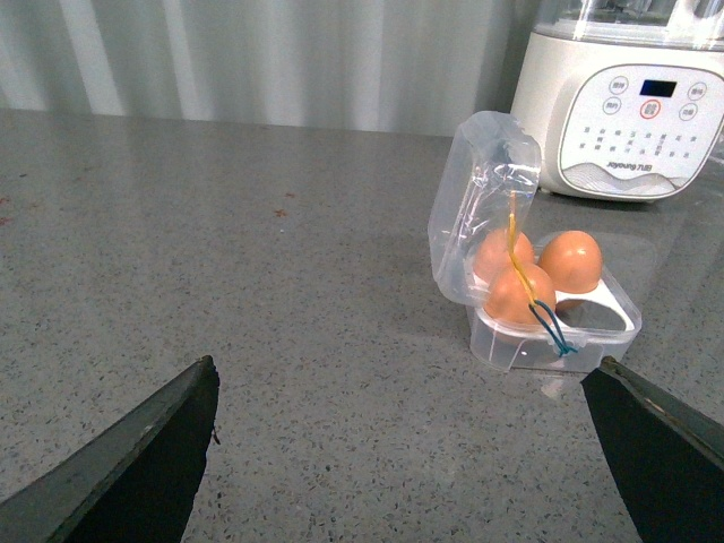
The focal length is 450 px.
To center on the smooth brown egg located at (491, 257), the arm must translate right.
Depth-wise, along the approach, the smooth brown egg located at (491, 257) lies in front of the fingers by 14.6 cm.
